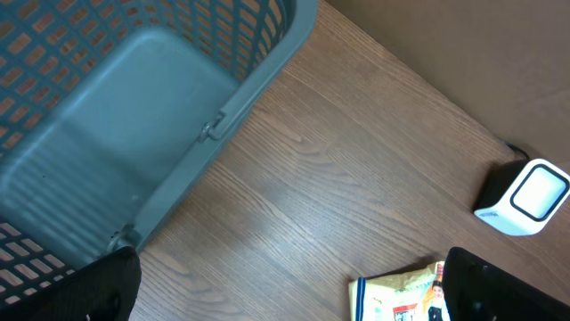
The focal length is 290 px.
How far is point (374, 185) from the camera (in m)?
0.518
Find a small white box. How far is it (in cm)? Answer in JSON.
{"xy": [527, 186], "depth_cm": 47.5}
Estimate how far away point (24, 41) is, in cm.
32.5
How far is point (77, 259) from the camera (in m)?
0.406
